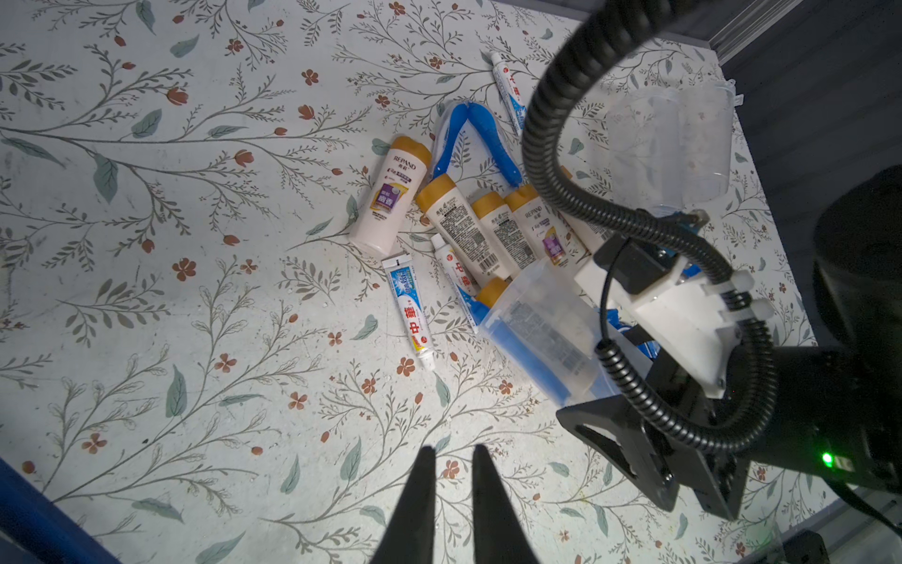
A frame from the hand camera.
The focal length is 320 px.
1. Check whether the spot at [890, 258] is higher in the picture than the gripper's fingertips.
yes
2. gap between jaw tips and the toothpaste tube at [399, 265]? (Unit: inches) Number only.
8.6
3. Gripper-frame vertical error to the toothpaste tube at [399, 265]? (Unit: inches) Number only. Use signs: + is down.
1.3
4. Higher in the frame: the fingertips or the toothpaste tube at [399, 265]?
the toothpaste tube at [399, 265]
